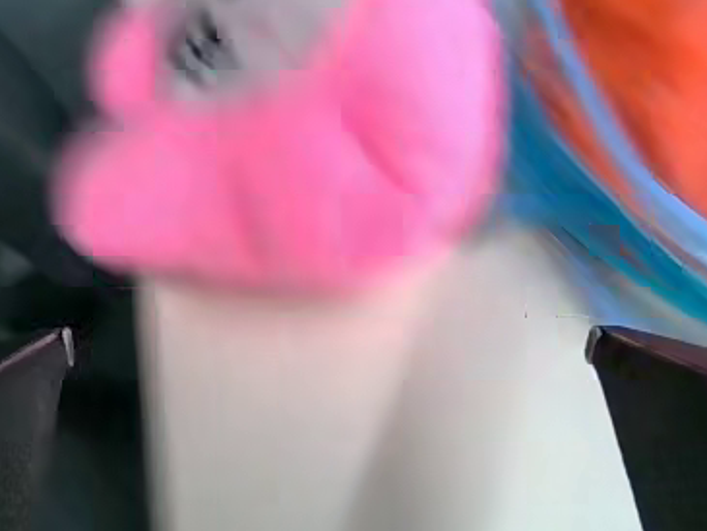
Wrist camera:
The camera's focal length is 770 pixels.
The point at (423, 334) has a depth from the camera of 18 centimetres.
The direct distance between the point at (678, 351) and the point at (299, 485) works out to 9 centimetres.
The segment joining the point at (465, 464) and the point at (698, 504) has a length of 9 centimetres.
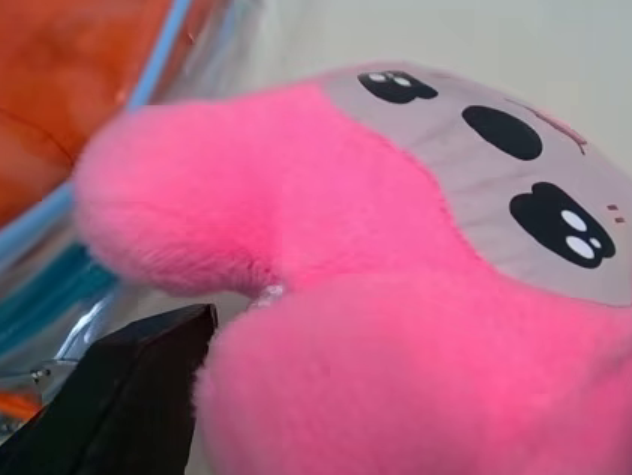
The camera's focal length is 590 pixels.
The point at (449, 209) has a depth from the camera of 8 centimetres.
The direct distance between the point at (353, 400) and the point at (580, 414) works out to 3 centimetres.
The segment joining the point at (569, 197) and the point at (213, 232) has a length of 6 centimetres.
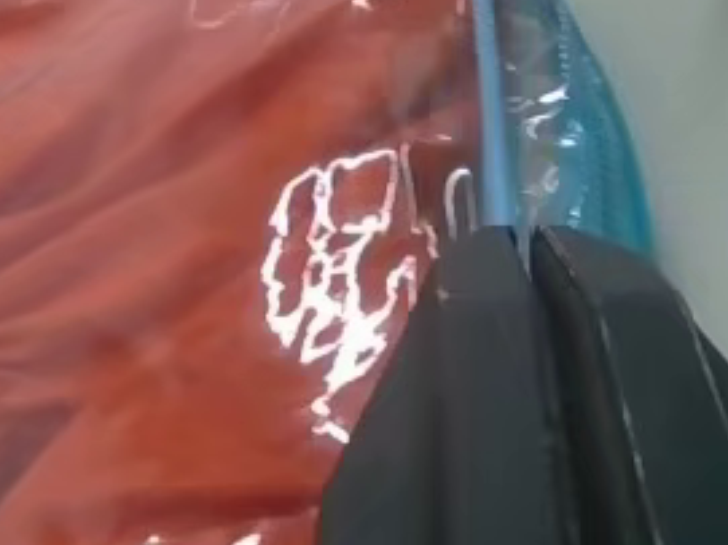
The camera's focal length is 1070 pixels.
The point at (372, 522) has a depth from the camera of 6 centimetres.
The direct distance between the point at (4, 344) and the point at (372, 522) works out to 9 centimetres.
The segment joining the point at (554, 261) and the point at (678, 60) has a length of 16 centimetres.
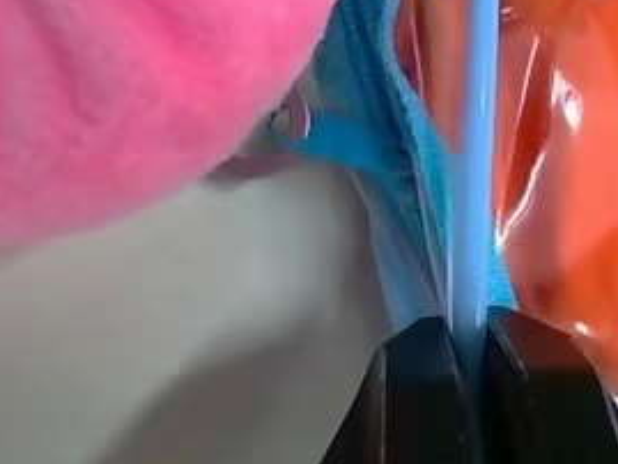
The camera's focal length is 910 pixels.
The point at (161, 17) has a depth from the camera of 7 centimetres.
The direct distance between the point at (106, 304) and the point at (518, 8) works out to 6 centimetres.
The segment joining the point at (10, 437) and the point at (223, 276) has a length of 3 centimetres.
